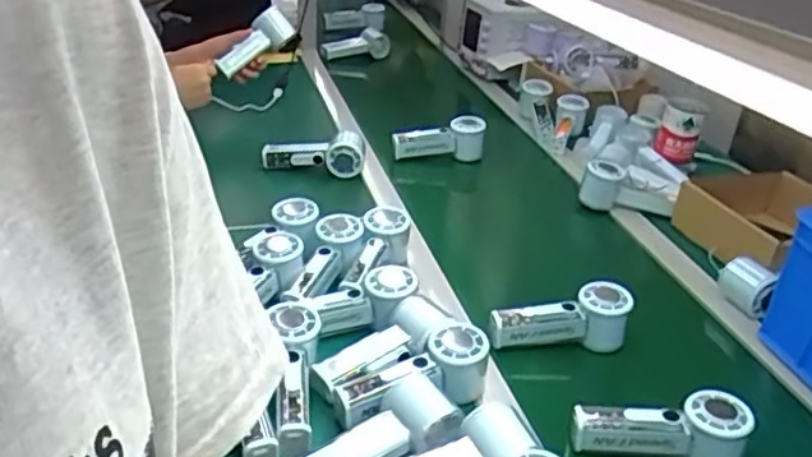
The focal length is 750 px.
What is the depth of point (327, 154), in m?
1.110
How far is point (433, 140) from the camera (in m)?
1.208
